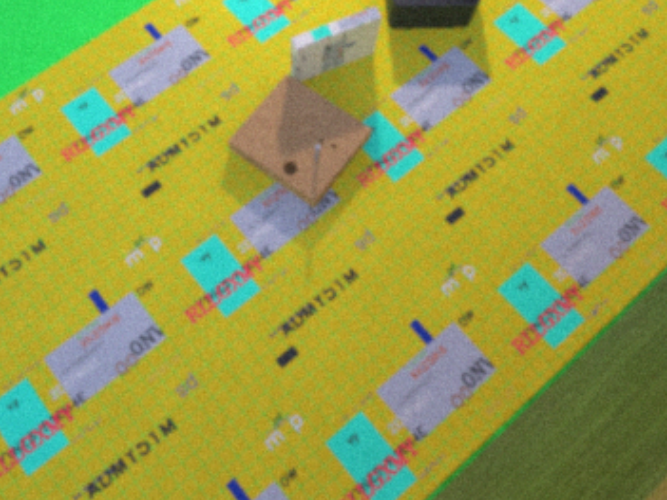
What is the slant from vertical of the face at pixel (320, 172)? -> About 89°.
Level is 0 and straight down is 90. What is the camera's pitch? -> About 73°.
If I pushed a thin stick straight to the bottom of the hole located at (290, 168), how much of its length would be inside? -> About 13 millimeters.
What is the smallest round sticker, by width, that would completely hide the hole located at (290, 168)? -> About 16 millimeters.
